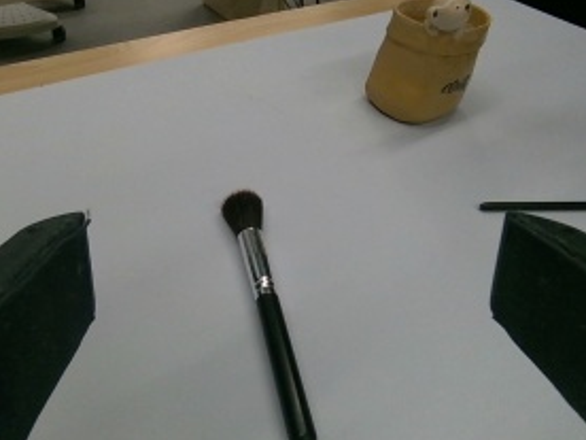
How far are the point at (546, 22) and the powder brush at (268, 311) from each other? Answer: 56.0 cm
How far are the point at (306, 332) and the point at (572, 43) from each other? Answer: 50.6 cm
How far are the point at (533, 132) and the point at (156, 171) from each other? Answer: 30.7 cm
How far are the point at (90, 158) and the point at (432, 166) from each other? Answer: 24.7 cm
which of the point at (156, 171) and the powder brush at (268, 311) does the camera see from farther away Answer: the point at (156, 171)
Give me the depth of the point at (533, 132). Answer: 39.8 cm
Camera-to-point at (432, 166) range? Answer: 34.9 cm
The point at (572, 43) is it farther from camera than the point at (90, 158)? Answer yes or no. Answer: yes
